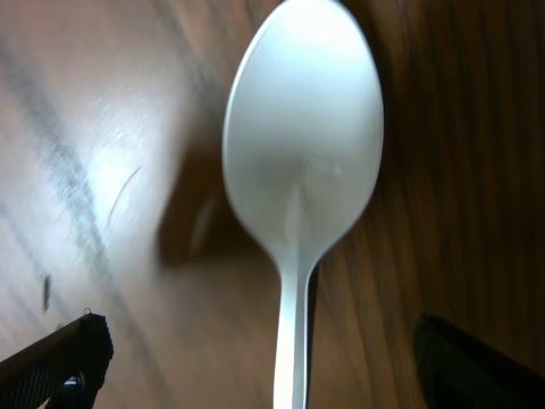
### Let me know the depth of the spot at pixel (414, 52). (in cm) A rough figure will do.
9 centimeters

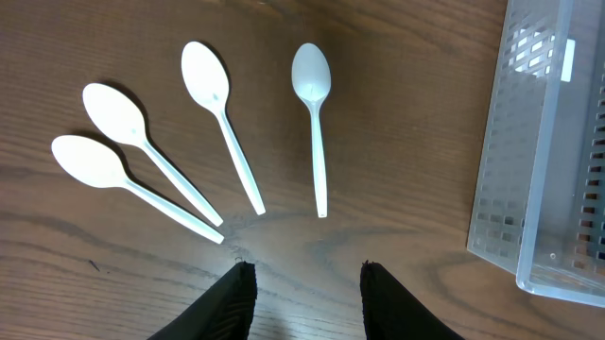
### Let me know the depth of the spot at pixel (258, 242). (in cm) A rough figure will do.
29 centimeters

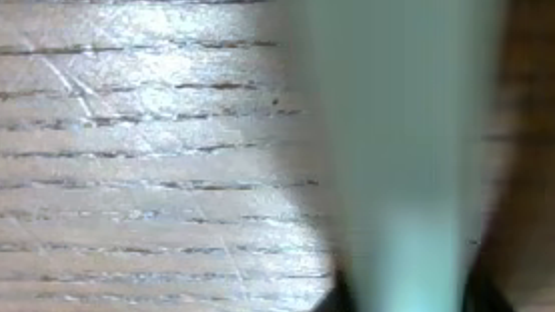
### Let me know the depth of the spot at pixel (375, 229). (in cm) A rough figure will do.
9 centimeters

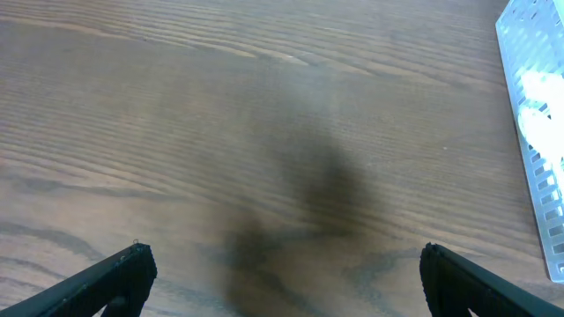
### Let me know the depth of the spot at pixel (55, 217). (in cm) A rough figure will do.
24 centimeters

